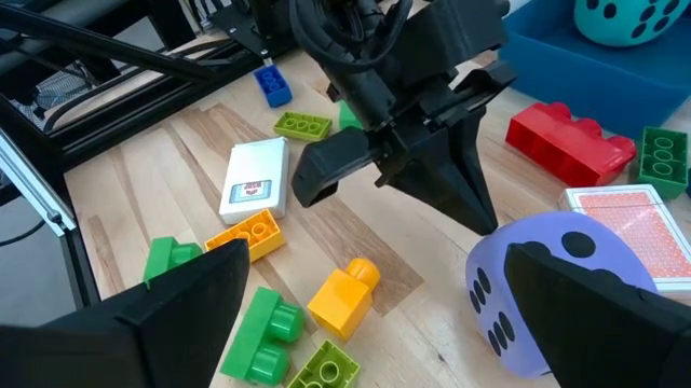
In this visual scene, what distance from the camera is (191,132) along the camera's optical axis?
0.46 meters

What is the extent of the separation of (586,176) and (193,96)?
1.589 ft

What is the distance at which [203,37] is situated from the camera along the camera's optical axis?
622mm

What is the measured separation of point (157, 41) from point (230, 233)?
2.224ft

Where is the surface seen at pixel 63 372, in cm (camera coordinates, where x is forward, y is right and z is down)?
(4.6, -3.7, 2.3)

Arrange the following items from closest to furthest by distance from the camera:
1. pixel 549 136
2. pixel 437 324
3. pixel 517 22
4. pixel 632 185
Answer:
pixel 437 324 → pixel 632 185 → pixel 549 136 → pixel 517 22

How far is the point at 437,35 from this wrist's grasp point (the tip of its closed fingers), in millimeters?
126

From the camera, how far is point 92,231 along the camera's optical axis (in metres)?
0.38

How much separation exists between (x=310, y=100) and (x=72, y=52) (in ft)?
1.52

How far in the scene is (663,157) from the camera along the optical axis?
0.30 meters

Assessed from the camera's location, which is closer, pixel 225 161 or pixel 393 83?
pixel 393 83

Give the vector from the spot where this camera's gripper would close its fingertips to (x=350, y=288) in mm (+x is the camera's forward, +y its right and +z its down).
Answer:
(151, -8, 50)

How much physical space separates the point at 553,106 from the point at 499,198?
11.4 cm

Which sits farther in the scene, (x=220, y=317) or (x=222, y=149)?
(x=222, y=149)

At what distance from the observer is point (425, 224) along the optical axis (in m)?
0.32

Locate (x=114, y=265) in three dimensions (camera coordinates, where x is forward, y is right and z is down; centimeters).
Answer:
(34.6, -22.9, 6.9)

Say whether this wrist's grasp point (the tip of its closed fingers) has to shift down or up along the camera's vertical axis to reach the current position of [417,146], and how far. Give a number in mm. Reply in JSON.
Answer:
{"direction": "up", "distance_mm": 47}

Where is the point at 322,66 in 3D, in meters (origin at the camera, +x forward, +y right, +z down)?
(0.241, -0.017, -0.089)

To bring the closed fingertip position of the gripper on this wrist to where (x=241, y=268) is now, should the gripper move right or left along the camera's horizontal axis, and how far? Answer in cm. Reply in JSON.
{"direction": "left", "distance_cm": 4.1}

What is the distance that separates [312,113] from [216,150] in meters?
0.13

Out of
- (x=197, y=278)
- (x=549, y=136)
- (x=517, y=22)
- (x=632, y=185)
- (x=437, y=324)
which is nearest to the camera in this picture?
(x=197, y=278)

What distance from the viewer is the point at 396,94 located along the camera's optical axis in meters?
0.21

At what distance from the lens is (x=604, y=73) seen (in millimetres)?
318

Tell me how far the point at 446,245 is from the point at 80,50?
44.0cm

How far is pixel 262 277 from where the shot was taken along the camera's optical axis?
0.31 m

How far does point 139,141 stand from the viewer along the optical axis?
466 mm
